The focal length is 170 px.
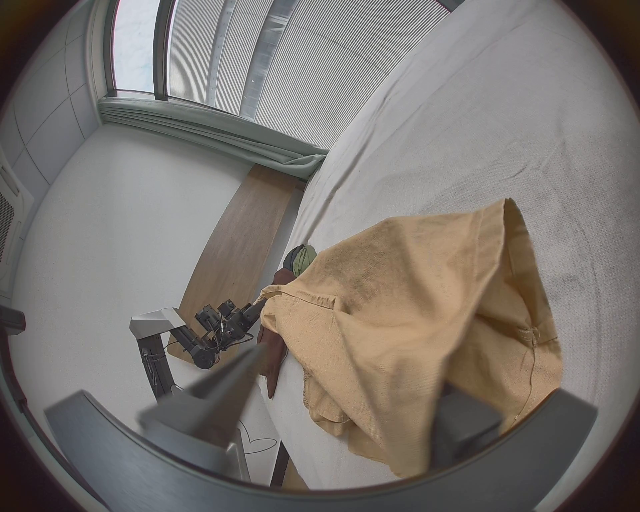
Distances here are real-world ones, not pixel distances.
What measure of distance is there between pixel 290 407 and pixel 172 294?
956 mm

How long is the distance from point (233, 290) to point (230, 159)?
3.653 ft

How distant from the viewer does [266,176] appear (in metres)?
1.279

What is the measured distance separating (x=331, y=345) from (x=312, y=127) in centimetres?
132.3

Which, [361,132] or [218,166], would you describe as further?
[218,166]

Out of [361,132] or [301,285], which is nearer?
[301,285]

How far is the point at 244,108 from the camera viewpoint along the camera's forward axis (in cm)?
94.8

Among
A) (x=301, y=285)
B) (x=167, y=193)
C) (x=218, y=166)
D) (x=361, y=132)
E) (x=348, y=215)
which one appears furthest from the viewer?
(x=218, y=166)

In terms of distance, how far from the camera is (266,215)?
1173mm

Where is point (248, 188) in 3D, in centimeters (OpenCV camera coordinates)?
(-53.7, -50.3, 118.6)

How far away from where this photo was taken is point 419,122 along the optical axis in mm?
259

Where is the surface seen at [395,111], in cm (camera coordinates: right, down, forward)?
(21.3, -40.9, 37.4)

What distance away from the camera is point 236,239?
1.037 metres

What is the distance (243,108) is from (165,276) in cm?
125.9

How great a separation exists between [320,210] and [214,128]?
1163mm

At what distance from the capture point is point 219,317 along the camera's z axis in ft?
1.421

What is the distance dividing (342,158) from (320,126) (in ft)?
1.942

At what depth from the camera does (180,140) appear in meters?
1.103

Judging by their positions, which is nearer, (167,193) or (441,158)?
(441,158)

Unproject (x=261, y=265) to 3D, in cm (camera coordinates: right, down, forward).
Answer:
(-36.3, 6.0, 104.6)

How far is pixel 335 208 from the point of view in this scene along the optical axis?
20.44 inches

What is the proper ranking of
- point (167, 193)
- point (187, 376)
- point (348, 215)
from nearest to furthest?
point (348, 215) < point (187, 376) < point (167, 193)

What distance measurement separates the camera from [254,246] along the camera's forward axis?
106.8 centimetres
